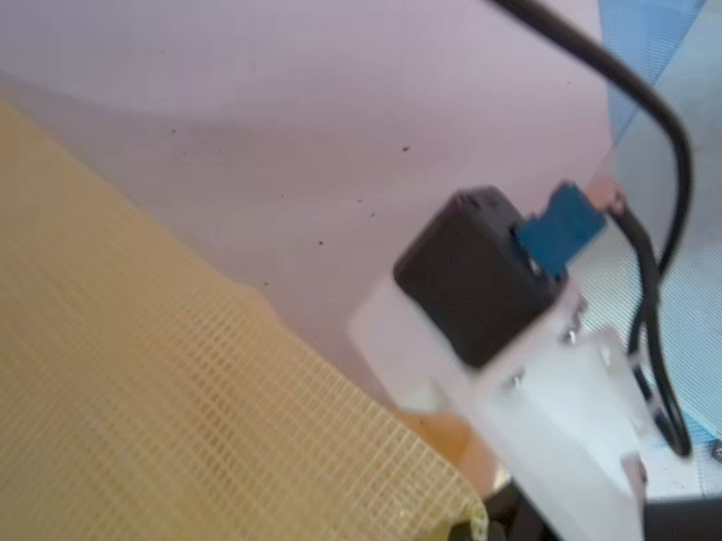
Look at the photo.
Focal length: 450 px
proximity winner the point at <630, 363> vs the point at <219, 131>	point at <630, 363>
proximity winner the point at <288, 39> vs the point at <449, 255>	point at <449, 255>
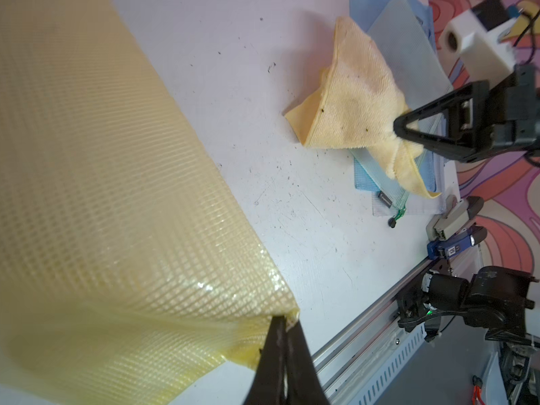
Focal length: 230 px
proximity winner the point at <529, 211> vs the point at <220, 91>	point at <220, 91>
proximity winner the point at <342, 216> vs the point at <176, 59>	point at <176, 59>
